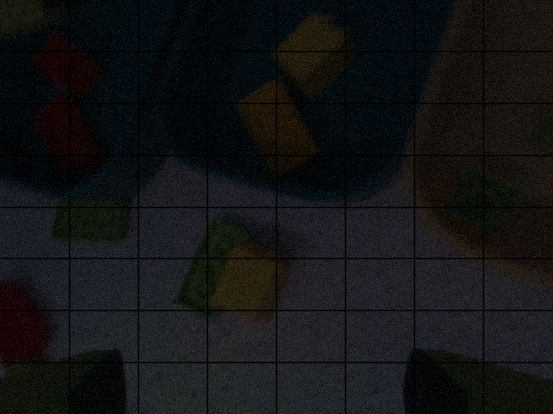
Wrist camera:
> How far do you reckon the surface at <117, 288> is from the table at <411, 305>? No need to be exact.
21 cm
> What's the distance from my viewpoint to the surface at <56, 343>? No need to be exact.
36 cm
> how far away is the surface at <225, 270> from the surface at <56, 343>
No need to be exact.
17 cm
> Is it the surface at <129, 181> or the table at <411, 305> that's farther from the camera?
the surface at <129, 181>
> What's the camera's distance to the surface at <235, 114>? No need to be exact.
35 cm
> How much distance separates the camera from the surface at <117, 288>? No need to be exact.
35 cm
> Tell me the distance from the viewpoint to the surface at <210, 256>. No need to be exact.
33 cm
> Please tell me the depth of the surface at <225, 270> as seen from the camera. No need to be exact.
30 cm
